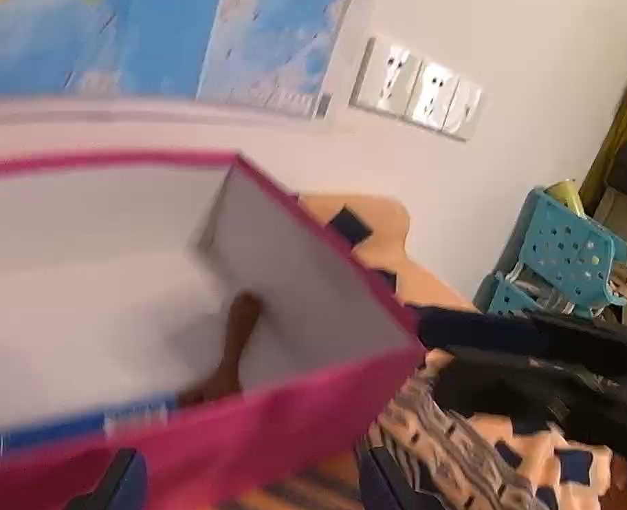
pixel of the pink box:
(183, 453)
